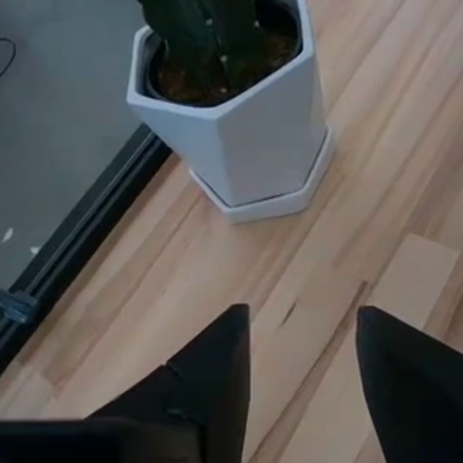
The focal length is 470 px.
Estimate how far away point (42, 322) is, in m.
0.421
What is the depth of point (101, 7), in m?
2.334
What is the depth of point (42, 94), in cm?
211.5
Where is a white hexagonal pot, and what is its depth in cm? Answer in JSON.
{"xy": [253, 142], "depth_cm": 31.7}
